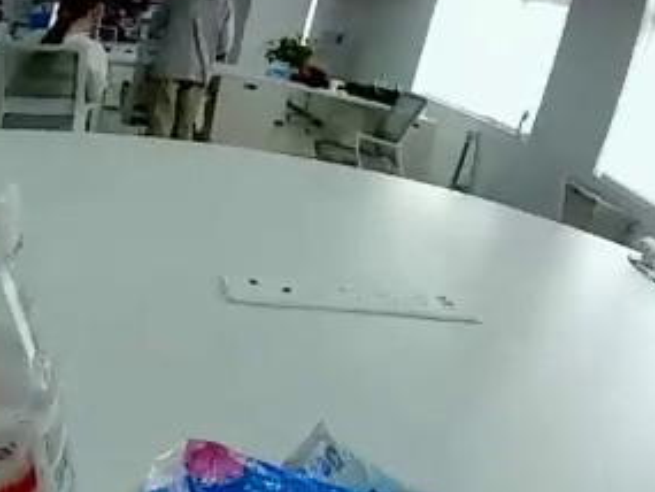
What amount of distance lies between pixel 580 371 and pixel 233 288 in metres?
0.41

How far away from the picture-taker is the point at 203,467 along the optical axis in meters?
0.21

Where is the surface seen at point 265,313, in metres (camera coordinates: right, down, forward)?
(-0.054, 0.059, 0.421)

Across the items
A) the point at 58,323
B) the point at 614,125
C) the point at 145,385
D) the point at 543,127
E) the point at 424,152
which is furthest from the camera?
the point at 424,152

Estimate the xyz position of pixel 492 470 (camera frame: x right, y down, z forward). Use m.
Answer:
(0.126, 0.157, 0.314)

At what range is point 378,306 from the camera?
1.607ft

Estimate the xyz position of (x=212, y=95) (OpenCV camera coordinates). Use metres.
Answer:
(-0.711, -0.999, 2.991)

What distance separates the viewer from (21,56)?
1819mm

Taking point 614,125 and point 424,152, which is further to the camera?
point 424,152

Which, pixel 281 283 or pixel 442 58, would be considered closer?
pixel 281 283

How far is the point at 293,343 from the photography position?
389 mm

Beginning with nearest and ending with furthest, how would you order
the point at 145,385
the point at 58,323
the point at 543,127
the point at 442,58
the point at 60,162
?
the point at 145,385
the point at 58,323
the point at 60,162
the point at 543,127
the point at 442,58

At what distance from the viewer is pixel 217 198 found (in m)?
0.66

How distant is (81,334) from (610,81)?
3.19 meters

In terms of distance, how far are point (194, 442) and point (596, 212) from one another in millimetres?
2413

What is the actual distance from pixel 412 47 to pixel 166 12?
3.06 metres

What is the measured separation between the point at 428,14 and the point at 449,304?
4748 millimetres

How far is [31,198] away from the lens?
0.52 metres

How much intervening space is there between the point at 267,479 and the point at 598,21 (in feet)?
11.36

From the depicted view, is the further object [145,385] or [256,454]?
[145,385]

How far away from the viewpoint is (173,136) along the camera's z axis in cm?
272.8

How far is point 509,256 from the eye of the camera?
0.82 metres

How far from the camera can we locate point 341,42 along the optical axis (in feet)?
20.00
